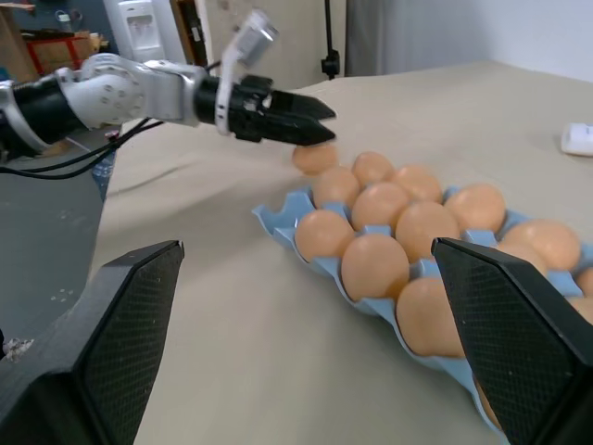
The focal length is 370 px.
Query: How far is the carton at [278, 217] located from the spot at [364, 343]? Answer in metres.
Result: 0.120
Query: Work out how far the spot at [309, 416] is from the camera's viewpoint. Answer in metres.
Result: 0.189
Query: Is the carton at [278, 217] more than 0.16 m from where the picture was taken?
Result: Yes
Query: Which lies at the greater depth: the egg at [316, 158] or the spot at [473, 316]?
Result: egg at [316, 158]
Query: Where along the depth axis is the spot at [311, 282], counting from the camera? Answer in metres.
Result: 0.279
